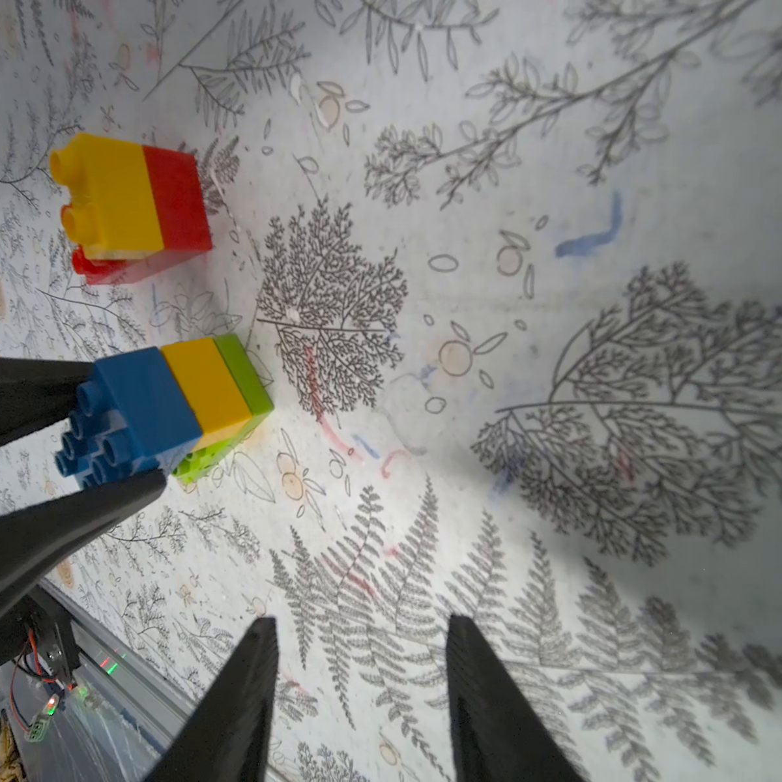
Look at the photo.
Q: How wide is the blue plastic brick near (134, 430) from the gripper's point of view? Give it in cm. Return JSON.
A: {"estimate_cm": 4.2}
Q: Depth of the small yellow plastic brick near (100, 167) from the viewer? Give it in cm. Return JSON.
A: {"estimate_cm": 13.2}
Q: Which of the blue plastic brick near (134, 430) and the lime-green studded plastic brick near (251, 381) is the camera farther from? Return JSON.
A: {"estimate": "lime-green studded plastic brick"}
